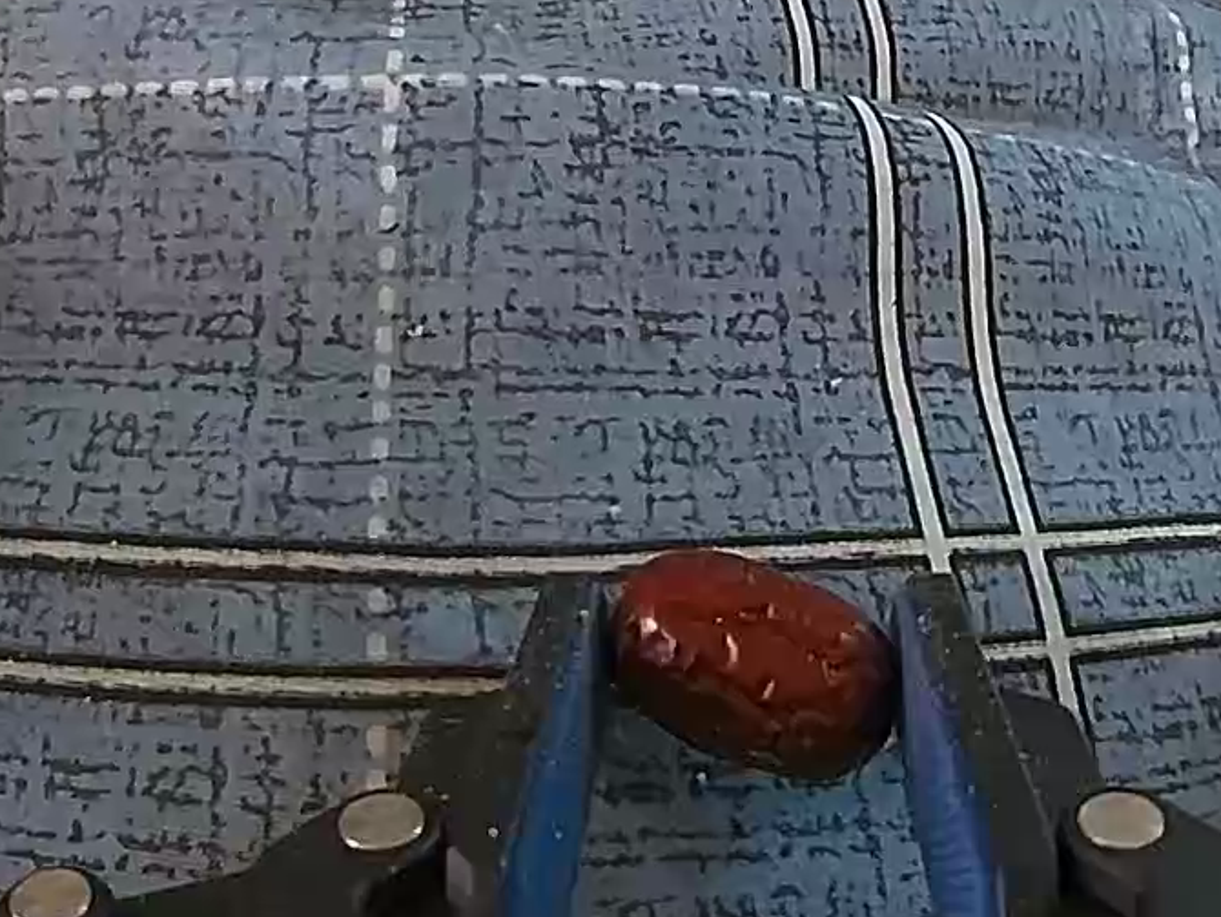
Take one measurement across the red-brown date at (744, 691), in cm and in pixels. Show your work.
Actual size ≈ 2.2 cm
Edge pixels: (722, 759), (784, 572)
Size in the image = √((784 − 722)² + (759 − 572)²) = 197 px
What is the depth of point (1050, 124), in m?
0.202
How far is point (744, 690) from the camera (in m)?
0.112
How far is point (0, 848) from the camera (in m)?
0.091
